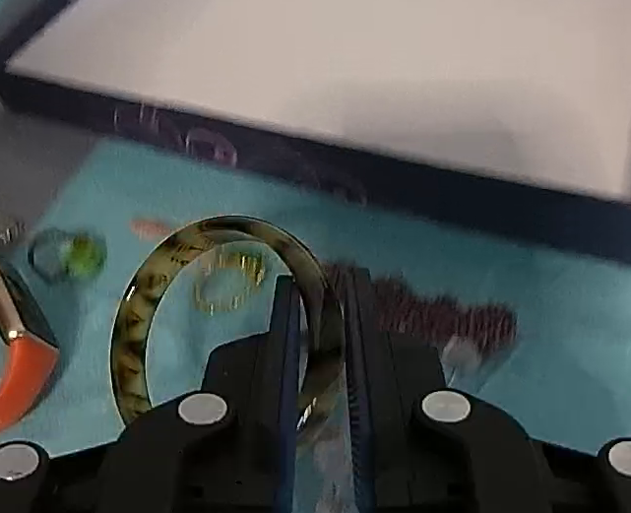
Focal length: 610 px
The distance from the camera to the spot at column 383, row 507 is 7.3 centimetres.
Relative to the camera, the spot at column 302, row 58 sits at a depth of 25.7 centimetres.
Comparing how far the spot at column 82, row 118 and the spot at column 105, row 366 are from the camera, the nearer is the spot at column 105, row 366.
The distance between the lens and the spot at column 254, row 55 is 26.3 centimetres.
